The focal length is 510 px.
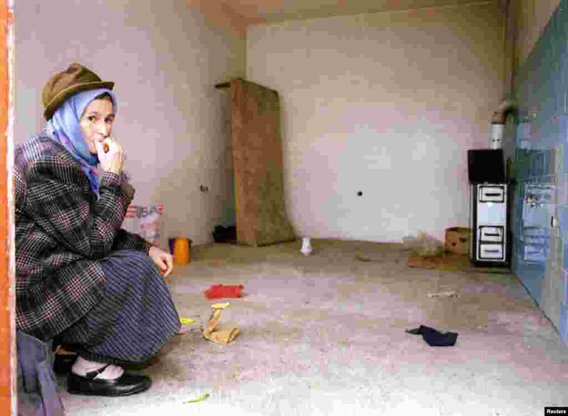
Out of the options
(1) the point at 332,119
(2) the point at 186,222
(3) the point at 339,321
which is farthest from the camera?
(1) the point at 332,119

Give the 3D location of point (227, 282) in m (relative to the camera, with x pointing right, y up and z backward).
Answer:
(-0.40, -0.52, -3.59)

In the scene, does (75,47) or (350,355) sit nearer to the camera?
(350,355)

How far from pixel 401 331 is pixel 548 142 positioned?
134 centimetres

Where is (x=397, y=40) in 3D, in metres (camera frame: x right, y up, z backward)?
(1.28, 1.88, -5.73)

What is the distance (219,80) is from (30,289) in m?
4.49

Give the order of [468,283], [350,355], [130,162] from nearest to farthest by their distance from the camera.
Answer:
[350,355] → [468,283] → [130,162]

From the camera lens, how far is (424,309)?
2869 mm

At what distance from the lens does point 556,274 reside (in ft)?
8.14

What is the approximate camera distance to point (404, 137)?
18.9 ft

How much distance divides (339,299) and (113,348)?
1683 millimetres

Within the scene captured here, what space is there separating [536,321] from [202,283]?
207 cm

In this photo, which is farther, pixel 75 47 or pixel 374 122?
pixel 374 122

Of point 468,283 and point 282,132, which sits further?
point 282,132

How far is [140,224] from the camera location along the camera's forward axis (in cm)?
411

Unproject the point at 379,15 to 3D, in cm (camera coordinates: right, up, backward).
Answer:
(108, 219, -580)

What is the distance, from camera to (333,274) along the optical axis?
12.9ft

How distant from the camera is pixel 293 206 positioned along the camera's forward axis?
20.6ft

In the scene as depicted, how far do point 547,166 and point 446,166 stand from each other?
2872mm

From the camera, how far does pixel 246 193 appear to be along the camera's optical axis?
5375 millimetres

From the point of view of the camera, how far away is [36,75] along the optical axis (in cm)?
327

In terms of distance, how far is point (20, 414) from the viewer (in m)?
1.29

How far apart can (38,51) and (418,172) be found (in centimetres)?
398
